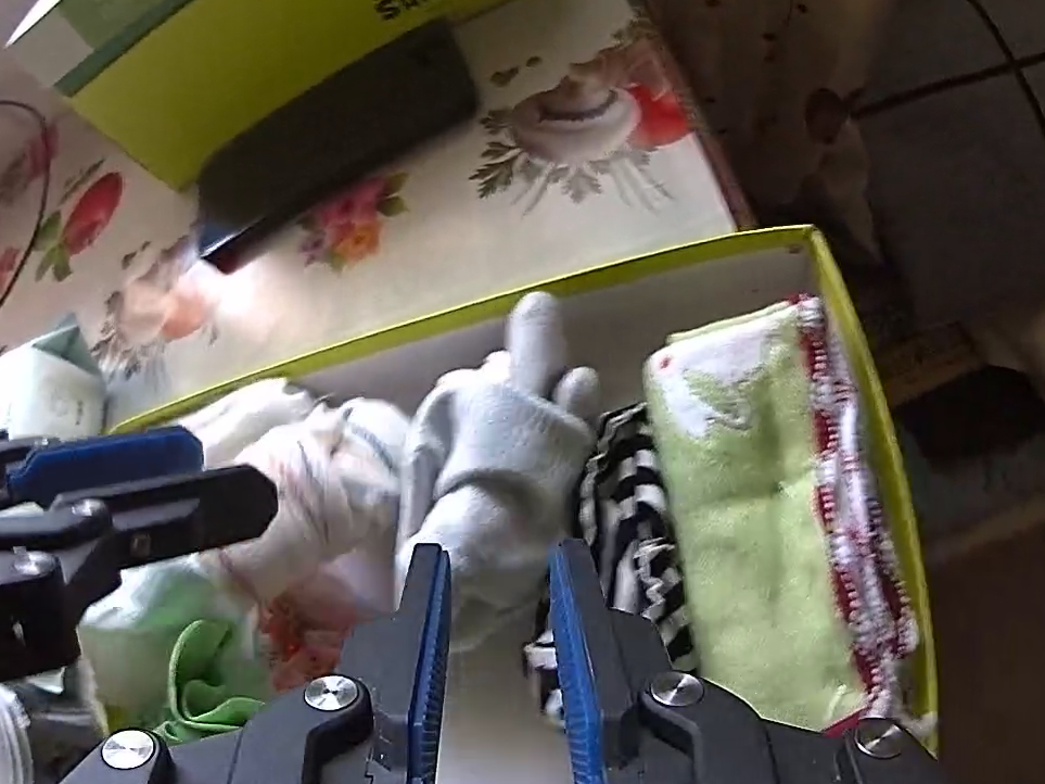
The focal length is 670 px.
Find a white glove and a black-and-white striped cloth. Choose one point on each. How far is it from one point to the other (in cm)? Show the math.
White glove: pixel (497, 447), depth ≈ 16.5 cm
Black-and-white striped cloth: pixel (617, 502), depth ≈ 17.4 cm
Offset across the image ≈ 3.6 cm
Depth offset = 17.4 − 16.5 = 0.9 cm
Straight-line distance = √(offset across the image² + depth offset²) = √(3.6² + 0.9²) = 3.7 cm
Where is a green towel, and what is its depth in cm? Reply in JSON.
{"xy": [726, 393], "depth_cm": 16.2}
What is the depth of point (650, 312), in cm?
20.1
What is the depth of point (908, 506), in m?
0.136
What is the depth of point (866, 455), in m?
0.142
